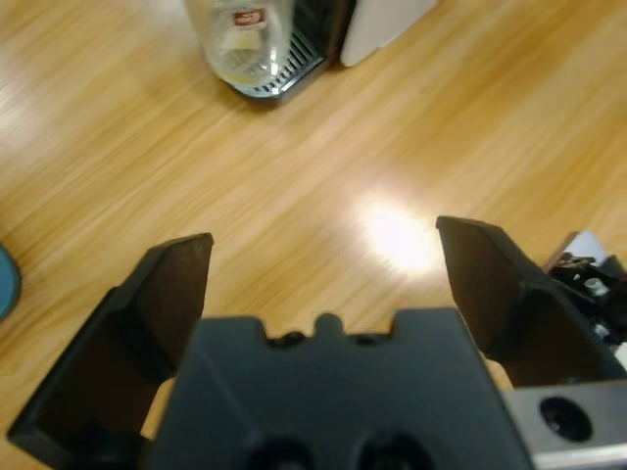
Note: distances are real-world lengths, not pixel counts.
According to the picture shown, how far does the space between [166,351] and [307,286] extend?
0.178 m

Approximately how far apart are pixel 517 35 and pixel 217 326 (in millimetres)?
408

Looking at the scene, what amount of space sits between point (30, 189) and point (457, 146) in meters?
0.372

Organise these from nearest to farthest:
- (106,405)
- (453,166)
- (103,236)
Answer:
(106,405) → (103,236) → (453,166)

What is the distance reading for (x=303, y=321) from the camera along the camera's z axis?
25.7 cm

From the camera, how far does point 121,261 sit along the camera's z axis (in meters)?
0.236

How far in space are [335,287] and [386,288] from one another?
0.048 meters

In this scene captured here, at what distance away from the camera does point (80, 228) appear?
0.759 ft

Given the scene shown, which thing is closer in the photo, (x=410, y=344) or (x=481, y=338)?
(x=410, y=344)

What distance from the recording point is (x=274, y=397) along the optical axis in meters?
0.046

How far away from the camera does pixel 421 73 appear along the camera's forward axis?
0.279 m

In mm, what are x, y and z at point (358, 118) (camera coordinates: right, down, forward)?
(35, -125, 268)

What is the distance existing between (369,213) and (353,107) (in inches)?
3.92

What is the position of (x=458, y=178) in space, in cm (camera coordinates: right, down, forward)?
(13.5, -7.3, 28.2)

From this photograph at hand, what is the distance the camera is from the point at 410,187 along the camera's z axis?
275 millimetres

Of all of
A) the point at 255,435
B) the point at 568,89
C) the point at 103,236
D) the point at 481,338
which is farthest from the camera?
the point at 568,89

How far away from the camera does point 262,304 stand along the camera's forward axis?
0.826 feet

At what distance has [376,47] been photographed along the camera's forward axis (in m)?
0.264

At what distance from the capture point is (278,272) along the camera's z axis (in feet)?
0.835

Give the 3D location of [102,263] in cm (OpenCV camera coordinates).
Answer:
(-17.5, 0.8, 23.3)

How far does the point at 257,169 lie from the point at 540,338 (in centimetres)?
23.2

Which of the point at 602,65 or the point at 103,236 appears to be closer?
the point at 103,236

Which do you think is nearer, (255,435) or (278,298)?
(255,435)
